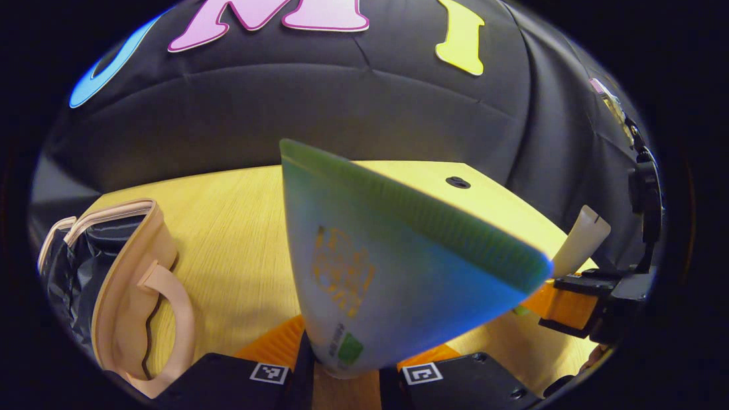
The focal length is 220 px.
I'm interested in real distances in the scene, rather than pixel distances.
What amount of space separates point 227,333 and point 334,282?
5.44 inches

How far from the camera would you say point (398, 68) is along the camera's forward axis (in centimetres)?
33.0

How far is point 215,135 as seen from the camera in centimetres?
32.0

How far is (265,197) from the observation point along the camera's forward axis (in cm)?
30.6

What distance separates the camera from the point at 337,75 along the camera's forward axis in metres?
0.32

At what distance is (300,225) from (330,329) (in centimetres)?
4.6

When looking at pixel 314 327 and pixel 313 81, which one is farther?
pixel 313 81

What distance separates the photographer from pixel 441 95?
0.39m

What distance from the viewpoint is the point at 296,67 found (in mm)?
284

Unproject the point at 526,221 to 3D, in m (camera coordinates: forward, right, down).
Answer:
(0.316, 0.308, 0.027)

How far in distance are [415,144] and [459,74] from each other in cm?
23.4

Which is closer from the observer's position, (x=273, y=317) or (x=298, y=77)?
(x=273, y=317)

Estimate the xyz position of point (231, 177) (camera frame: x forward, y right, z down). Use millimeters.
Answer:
(365, -267, -68)

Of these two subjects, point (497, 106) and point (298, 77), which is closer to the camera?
point (298, 77)

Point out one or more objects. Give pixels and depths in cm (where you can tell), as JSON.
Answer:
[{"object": "green-topped squeeze tube", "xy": [388, 269], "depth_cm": 4.9}, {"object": "wooden table", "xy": [236, 242], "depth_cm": 20.9}, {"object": "white tube", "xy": [580, 241]}]

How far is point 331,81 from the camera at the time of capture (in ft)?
1.06

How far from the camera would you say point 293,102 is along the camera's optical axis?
33.3 cm

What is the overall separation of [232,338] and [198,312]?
47mm
